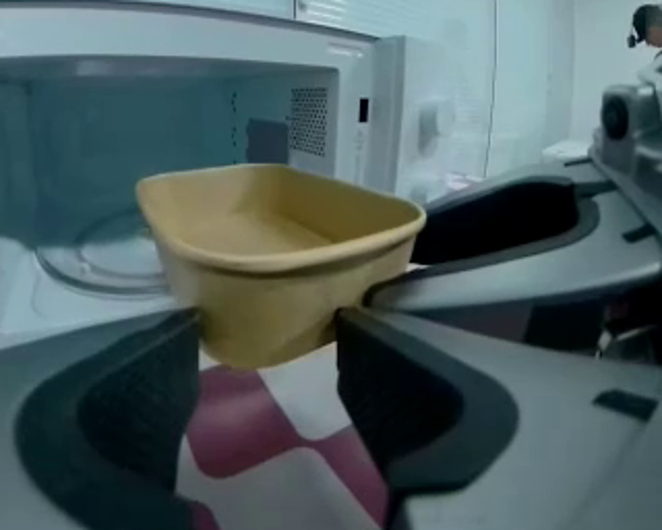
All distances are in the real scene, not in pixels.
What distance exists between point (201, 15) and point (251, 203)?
5.01 inches

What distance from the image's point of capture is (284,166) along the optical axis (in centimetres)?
18.7

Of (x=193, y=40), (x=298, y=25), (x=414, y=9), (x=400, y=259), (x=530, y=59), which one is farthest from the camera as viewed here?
(x=530, y=59)

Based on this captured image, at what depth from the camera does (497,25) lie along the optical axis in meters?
1.14

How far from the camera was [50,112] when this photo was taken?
252mm

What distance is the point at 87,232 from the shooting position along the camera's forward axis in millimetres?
291

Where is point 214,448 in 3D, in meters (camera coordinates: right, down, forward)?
(-0.063, 0.113, 0.179)

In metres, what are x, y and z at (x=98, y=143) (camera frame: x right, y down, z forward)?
(-0.303, -0.142, 0.313)

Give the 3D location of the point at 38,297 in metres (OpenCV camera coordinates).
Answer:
(-0.220, 0.042, 0.186)

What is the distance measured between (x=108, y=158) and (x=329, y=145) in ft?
1.00

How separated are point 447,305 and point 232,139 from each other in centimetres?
41.4

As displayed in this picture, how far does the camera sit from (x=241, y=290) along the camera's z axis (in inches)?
3.58

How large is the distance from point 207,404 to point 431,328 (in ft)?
0.57

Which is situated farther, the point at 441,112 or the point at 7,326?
the point at 441,112

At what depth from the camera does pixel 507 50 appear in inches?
50.06

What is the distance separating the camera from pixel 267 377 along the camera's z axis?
235 millimetres

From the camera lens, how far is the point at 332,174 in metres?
0.28

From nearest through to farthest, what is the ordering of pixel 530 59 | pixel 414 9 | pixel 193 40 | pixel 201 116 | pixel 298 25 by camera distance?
pixel 193 40
pixel 298 25
pixel 201 116
pixel 414 9
pixel 530 59

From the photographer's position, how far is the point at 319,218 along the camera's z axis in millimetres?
173

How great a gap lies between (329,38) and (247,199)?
15.0cm

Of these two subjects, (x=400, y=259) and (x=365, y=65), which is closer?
(x=400, y=259)

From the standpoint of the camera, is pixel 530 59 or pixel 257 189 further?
pixel 530 59

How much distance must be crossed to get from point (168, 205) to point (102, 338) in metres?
0.12
